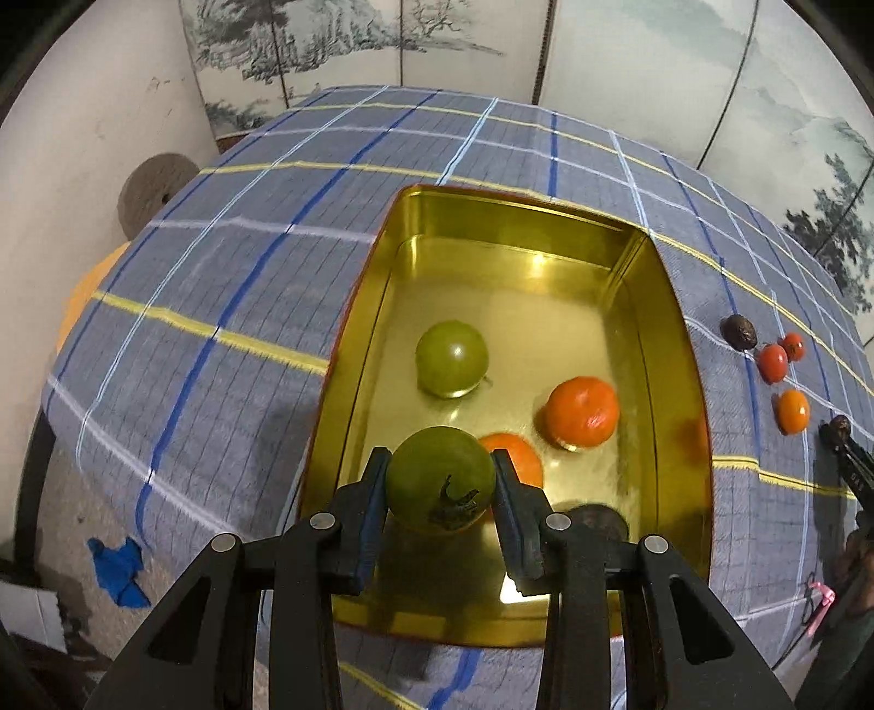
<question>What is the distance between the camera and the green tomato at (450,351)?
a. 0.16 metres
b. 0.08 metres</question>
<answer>a</answer>
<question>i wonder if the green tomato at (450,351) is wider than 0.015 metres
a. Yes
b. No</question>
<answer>a</answer>
